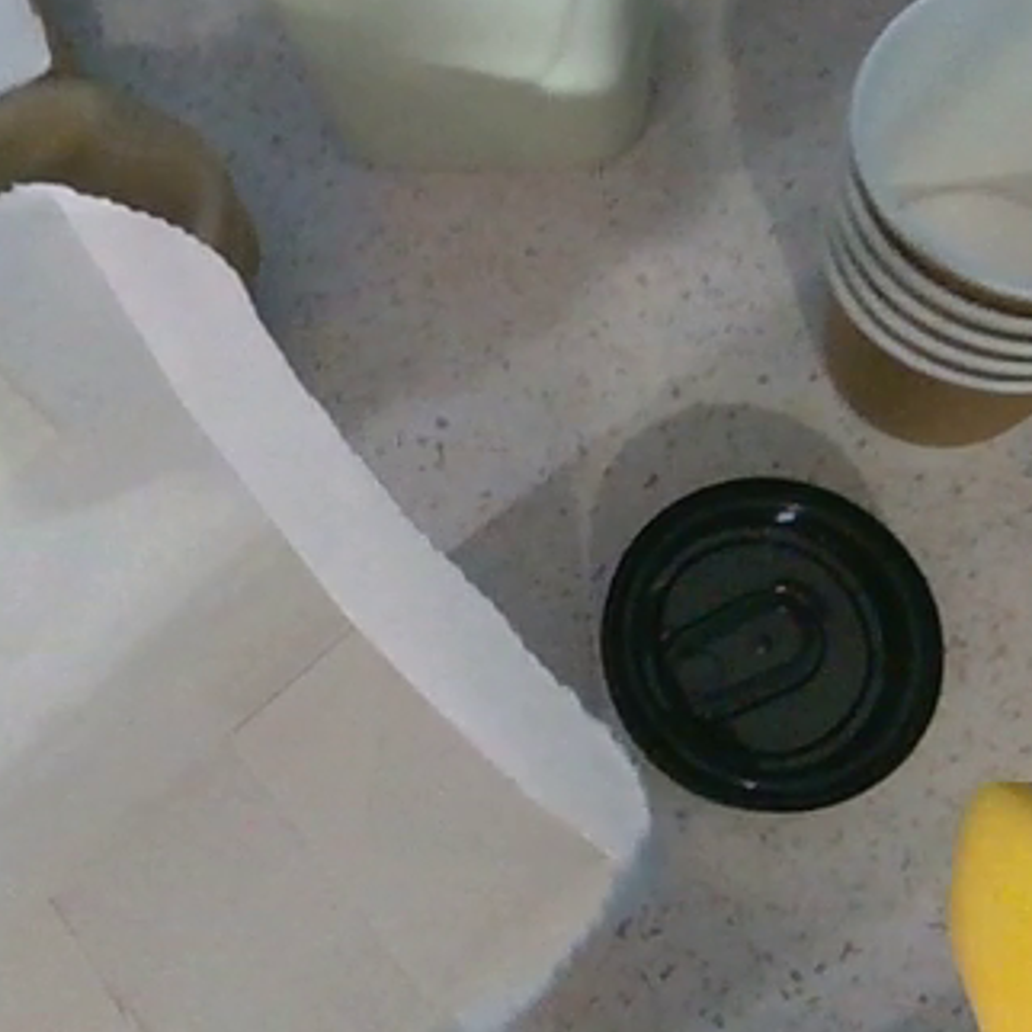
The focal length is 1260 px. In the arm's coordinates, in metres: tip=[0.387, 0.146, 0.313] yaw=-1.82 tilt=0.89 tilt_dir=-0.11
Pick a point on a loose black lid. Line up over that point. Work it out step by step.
Loose black lid: pixel (770, 639)
Going straight down, the gripper lands at: (564, 919)
Offset right in the picture ≈ 0.064 m
Offset up in the picture ≈ 0.073 m
Picture right, in the arm's axes = (cos(yaw), sin(yaw)) = (cos(-1.82), sin(-1.82)) = (-0.247, -0.969)
Picture up, in the arm's axes = (-sin(yaw), cos(yaw)) = (0.969, -0.247)
Move = offset right × picture right + offset up × picture up = 0.064 × (-0.247, -0.969) + 0.073 × (0.969, -0.247) = (0.055, -0.080) m
Goal = tip + move = (0.387, 0.146) + (0.055, -0.080) = (0.442, 0.066) m
Length of the move = √(0.055² + (-0.080)²) = 0.097 m
Lined up before the move (within 0.02 m)? 0.097 ≥ 0.02, so no
